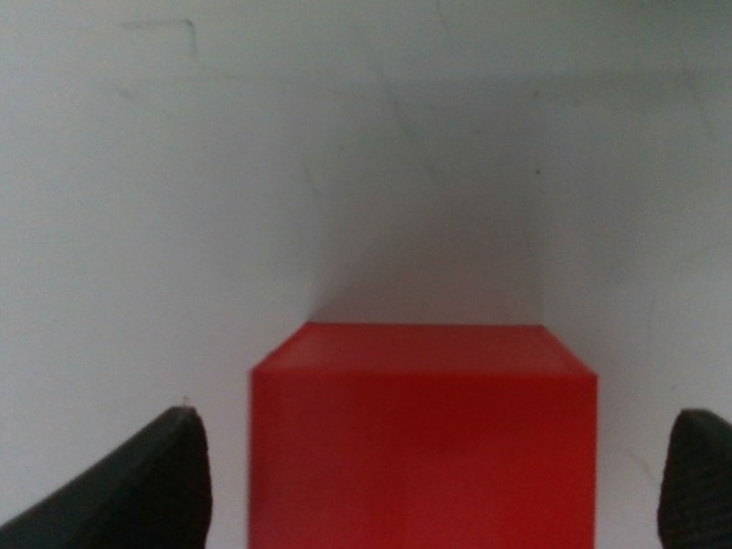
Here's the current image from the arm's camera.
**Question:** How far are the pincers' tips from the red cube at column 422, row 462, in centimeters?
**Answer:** 1.3 cm.

